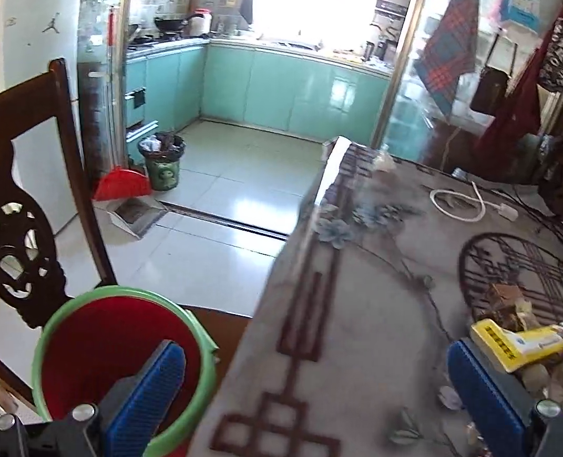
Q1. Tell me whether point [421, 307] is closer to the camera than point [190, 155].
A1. Yes.

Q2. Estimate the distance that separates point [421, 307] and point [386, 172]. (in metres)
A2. 0.37m.

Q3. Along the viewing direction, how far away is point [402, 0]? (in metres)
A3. 2.17m.

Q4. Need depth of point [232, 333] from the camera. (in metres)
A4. 0.66m.

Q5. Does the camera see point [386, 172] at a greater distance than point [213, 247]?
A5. No.

